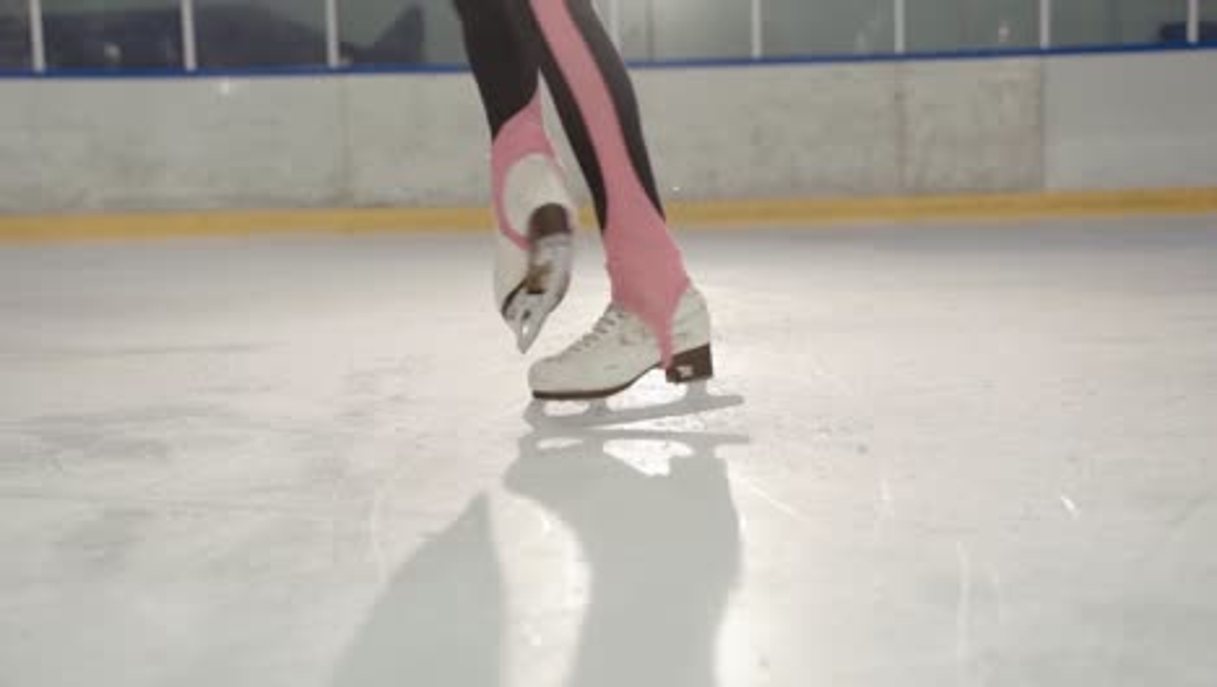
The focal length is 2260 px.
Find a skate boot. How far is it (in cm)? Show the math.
Location: (529, 227)
Endpoints: (529, 105), (531, 344)
Size in pixels = √((531 − 529)² + (344 − 105)²) = 239 px
Real size ≈ 32.0 cm
Distance from the camera = focal length × real size ÷ size in pixels = 2260 × 32.0 ÷ 239 = 302.6 cm
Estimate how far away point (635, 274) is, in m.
3.010
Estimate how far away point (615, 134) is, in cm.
298.2
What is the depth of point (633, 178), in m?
3.003
